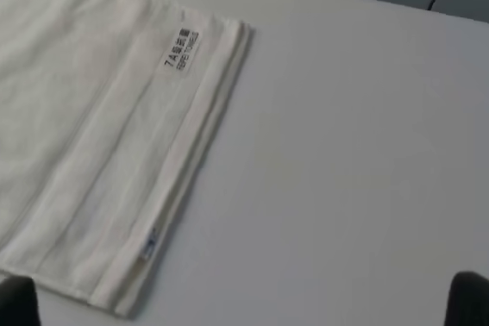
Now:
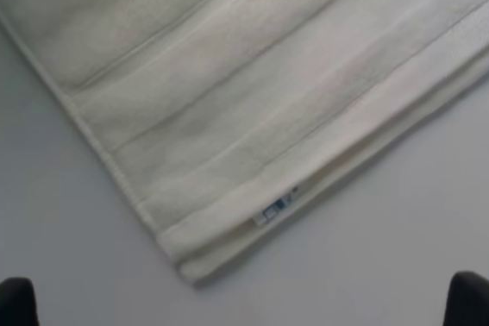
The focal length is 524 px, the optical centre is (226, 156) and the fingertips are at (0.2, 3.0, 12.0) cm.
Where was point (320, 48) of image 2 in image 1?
[127, 159]
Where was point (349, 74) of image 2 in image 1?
[147, 163]
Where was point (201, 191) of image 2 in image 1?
[103, 260]
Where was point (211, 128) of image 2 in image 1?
[90, 227]
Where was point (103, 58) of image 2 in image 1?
[5, 227]
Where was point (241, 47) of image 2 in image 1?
[84, 181]
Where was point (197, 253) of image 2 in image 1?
[120, 293]
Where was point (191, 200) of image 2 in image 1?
[99, 267]
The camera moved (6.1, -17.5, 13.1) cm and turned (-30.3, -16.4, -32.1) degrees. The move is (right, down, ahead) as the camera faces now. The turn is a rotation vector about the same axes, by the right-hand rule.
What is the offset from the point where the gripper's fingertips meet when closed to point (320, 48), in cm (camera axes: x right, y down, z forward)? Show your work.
Match in image 1: (127, 159)
Lens distortion: small
Without the rotation = (127, 159) rotated by (30.3, 16.4, 32.1) degrees = (373, -150)
Disparity in y = -150 - 48 = -198 px
Pixels from centre = -150 - 156 = -306 px
Depth = (focal length * move down - pixels from centre * move ahead) / disparity = (524 * (-17.5) - (-306) * 13.1) / (-198) = (-9170 - (-4008.6)) / (-198) = -5161.4 / (-198) = 26.1 cm
Right of the camera = (x - centre x) * depth / focal length = (320 - 226) * 26.1 / 524 = 4.7 cm
Down from the camera = (y - centre y) * depth / focal length = (48 - 156) * 26.1 / 524 = -5.4 cm
Offset = (right, down, depth) - fingertips = (4.7, -5.4, 26.1) - (0.2, 3.0, 12.0) = (4.5, -8.4, 14.1) cm
Would the fingertips close on that exact spot? no
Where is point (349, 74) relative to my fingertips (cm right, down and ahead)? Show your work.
Match in image 1: (147, 163)
Lens distortion: small
Without the rotation = (147, 163) rotated by (30.3, 16.4, 32.1) degrees = (390, -134)
Disparity in y = -134 - 74 = -208 px
Pixels from centre = -134 - 156 = -290 px
Depth = (focal length * move down - pixels from centre * move ahead) / disparity = (524 * (-17.5) - (-290) * 13.1) / (-208) = (-9170 - (-3799)) / (-208) = -5371 / (-208) = 25.8 cm
Right of the camera = (x - centre x) * depth / focal length = (349 - 226) * 25.8 / 524 = 6.1 cm
Down from the camera = (y - centre y) * depth / focal length = (74 - 156) * 25.8 / 524 = -4.0 cm
Offset = (right, down, depth) - fingertips = (6.1, -4.0, 25.8) - (0.2, 3.0, 12.0) = (5.9, -7.0, 13.8) cm
Would the fingertips close on that exact spot? no
